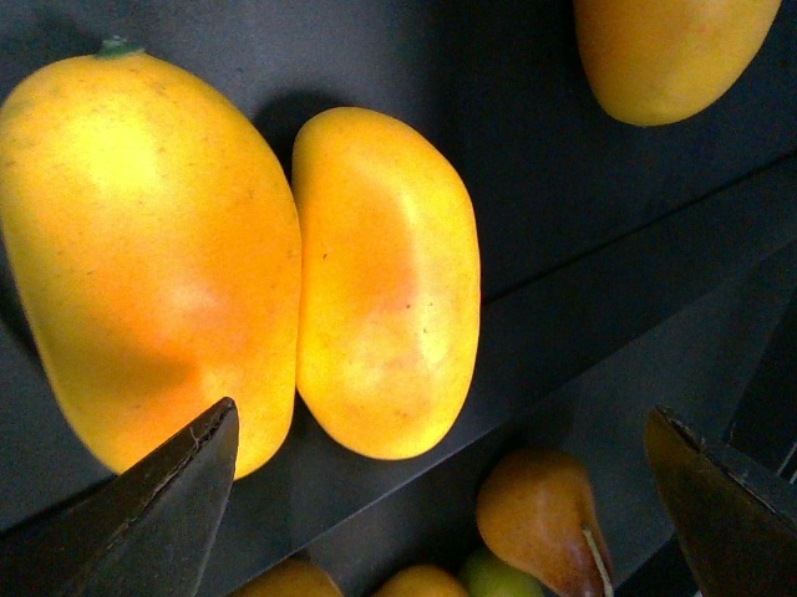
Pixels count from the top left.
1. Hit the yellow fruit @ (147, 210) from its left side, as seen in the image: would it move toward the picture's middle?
Yes.
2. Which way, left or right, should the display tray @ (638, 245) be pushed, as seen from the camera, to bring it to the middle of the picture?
Left.
